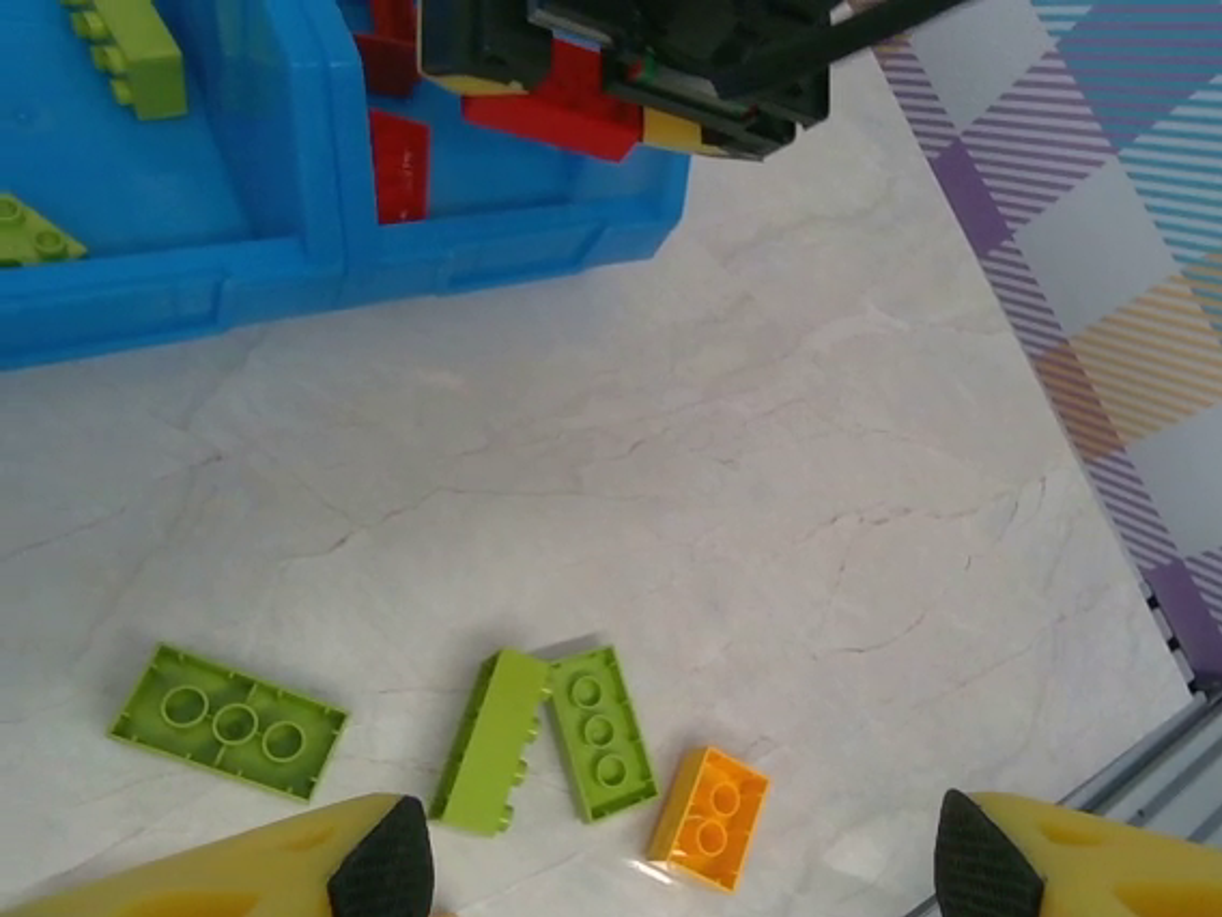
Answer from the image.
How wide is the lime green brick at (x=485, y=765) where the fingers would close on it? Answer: 24 millimeters.
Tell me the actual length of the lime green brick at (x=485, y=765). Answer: 62 millimeters.
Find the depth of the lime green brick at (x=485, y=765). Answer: 291 millimeters.
